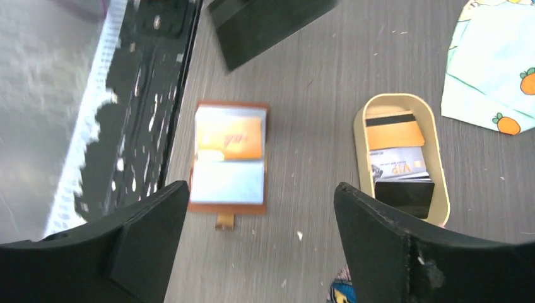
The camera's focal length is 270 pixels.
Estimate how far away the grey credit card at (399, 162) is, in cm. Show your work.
Real span ≈ 7.6 cm
Edges: (371, 164), (424, 161)
Apparent span = sqrt((424 - 371)^2 + (164 - 161)^2) = 53 px
Depth = focal length * real span / apparent span = 270 * 7.6 / 53 = 38.7 cm
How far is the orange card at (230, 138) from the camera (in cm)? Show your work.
Real span ≈ 8.7 cm
Edges: (197, 138), (262, 138)
Apparent span = 262 - 197 = 65 px
Depth = focal length * real span / apparent span = 270 * 8.7 / 65 = 36.1 cm
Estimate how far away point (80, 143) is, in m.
0.369
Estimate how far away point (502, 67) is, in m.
0.430
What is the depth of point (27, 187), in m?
0.352
